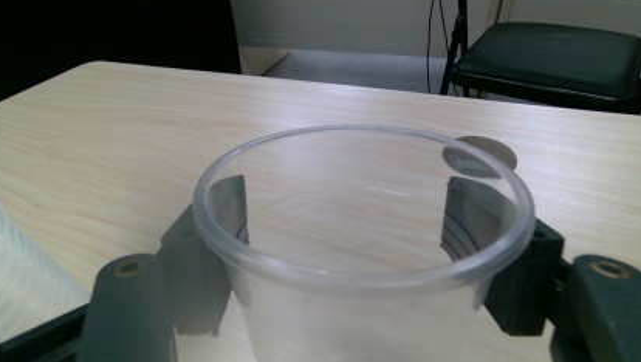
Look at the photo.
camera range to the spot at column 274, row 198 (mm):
118
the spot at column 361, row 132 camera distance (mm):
119
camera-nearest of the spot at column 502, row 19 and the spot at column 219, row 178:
spot at column 219, row 178
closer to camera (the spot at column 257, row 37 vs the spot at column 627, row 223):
spot at column 627, row 223
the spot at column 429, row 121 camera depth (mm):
285
